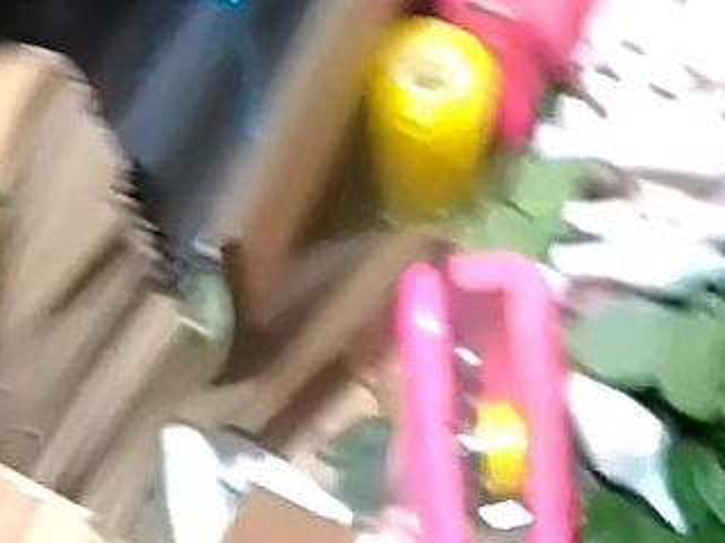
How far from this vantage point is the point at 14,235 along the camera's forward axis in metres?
0.523

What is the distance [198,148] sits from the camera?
2.121 feet

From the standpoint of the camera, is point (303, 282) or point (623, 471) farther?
point (303, 282)

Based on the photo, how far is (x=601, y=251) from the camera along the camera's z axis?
0.625 meters

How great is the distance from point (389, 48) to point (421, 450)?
205mm

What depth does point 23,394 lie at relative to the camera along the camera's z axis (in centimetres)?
55.8

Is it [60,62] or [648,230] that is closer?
[60,62]

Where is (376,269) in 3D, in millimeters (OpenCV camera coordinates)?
(7, -1, 653)

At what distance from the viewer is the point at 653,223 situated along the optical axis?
24.16 inches

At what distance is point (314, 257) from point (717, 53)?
22.9cm

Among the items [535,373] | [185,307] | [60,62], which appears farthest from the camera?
[185,307]

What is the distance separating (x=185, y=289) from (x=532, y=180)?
20.4 cm

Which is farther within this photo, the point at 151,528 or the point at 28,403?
the point at 151,528

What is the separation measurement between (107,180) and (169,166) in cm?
7.9

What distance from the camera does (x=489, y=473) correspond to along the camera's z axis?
557mm

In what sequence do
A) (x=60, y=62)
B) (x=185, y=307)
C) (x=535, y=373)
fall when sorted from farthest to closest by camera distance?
(x=185, y=307) > (x=535, y=373) > (x=60, y=62)

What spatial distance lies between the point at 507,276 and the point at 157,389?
18.3 centimetres

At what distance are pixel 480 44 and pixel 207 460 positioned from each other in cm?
24.2

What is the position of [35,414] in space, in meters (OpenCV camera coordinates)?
(-0.138, 0.060, 0.574)

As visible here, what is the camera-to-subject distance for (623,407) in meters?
0.601

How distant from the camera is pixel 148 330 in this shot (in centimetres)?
62.1

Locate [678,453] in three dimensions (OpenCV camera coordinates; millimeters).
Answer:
(146, 84, 595)

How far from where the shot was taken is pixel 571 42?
71.1cm
